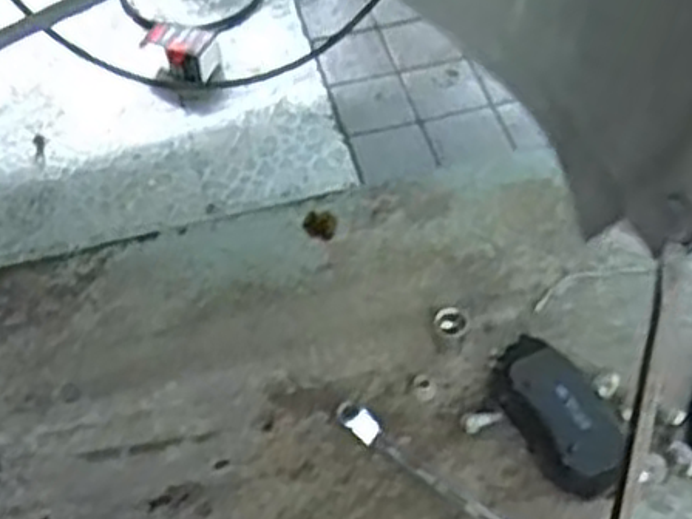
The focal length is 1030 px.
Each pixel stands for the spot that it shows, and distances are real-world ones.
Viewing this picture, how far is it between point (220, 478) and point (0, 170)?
1.343 metres

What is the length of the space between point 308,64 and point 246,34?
0.529ft

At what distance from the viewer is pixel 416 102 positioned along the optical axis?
6.795ft

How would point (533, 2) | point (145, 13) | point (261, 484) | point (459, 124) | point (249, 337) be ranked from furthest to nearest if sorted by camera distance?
point (145, 13)
point (459, 124)
point (249, 337)
point (261, 484)
point (533, 2)

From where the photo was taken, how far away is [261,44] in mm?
2169

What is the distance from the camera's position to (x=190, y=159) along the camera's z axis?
2017mm

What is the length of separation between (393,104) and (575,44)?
1.618 m

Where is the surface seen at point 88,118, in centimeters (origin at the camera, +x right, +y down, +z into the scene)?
(-52.5, -28.8, 208.4)

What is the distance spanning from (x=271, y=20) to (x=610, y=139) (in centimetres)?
185.1

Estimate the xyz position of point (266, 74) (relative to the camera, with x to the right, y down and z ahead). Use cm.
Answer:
(-16.5, -38.2, 212.1)

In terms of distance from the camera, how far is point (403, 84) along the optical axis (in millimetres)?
2101

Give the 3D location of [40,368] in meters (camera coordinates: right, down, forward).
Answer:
(-0.265, 0.095, 0.890)

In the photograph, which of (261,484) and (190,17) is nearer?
(261,484)

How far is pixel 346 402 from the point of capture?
2.780ft

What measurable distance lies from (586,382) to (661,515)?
0.378 feet

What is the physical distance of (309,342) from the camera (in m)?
0.896

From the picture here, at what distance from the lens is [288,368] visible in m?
0.880

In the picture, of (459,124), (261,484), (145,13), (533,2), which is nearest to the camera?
(533,2)

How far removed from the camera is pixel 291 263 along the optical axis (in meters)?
0.945

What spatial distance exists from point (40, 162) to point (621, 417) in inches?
58.62

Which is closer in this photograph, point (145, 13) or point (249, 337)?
point (249, 337)

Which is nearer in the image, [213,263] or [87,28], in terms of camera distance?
[213,263]

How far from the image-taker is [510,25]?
1.718 feet
